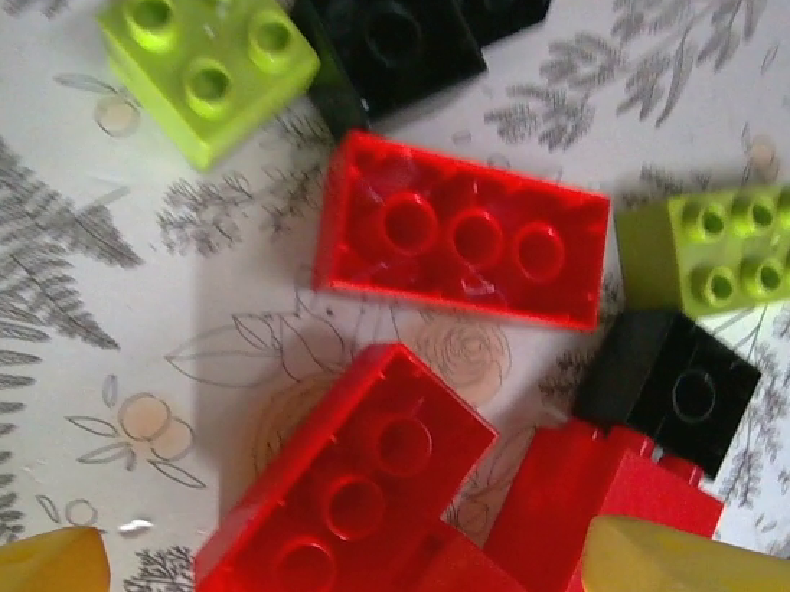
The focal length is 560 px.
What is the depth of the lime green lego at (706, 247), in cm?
14.2
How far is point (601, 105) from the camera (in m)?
0.156
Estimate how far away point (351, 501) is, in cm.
11.6
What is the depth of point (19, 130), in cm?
11.8
